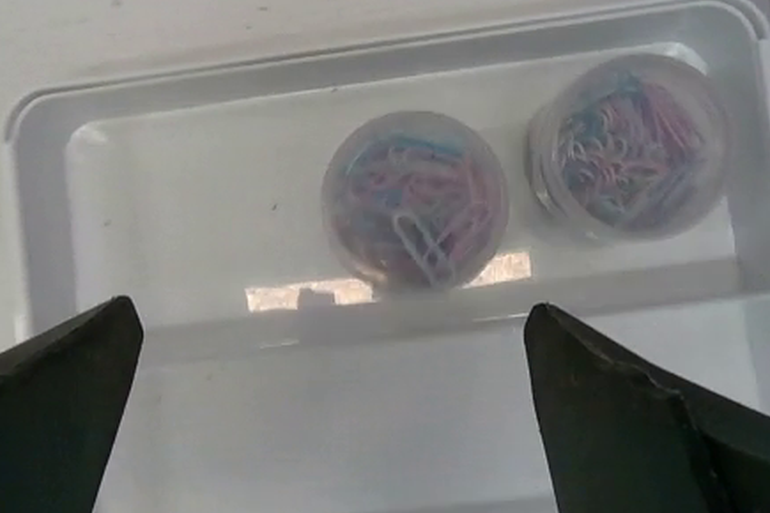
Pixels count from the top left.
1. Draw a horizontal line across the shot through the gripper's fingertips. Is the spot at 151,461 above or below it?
below
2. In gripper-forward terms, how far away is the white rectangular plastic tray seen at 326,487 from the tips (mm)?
15 millimetres
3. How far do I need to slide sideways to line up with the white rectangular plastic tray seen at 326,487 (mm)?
left 7 millimetres
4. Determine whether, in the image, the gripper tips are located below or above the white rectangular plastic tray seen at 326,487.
above
